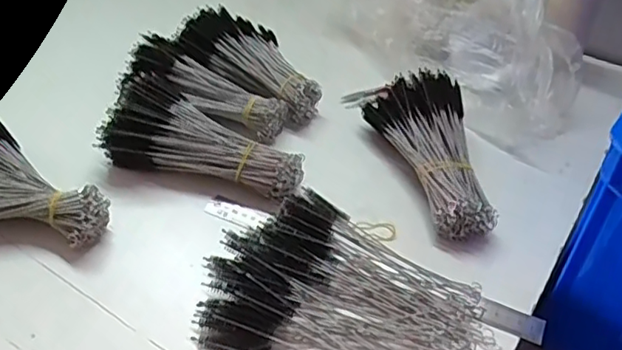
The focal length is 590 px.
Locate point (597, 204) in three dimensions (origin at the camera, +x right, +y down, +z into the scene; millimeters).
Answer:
(228, 24, 472)

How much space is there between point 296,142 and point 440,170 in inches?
6.95

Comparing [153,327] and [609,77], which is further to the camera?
[609,77]

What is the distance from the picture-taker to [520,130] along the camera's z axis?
691 millimetres

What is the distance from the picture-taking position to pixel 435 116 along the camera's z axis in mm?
640

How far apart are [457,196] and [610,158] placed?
0.481ft

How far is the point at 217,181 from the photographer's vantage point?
23.72 inches

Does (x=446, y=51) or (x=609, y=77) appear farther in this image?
(x=609, y=77)

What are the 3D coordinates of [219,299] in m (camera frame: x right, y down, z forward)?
(-0.075, 0.102, 0.484)

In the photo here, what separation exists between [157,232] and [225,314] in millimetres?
131

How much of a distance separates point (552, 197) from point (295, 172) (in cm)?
32.8

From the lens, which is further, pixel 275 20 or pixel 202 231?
pixel 275 20

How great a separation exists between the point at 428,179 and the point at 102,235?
1.055 feet

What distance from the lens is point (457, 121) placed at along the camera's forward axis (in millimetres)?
649

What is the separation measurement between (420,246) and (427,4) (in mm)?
356

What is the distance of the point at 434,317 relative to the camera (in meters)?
0.491

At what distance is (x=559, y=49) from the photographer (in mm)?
742

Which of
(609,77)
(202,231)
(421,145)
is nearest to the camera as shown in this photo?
(202,231)

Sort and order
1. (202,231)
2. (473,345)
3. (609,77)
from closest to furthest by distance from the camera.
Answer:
(473,345)
(202,231)
(609,77)

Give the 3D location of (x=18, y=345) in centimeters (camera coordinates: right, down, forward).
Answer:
(-23.0, 13.4, 46.6)

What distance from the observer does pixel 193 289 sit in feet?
1.673

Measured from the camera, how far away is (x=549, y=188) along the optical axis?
0.697 meters

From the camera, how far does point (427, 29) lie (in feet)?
2.500
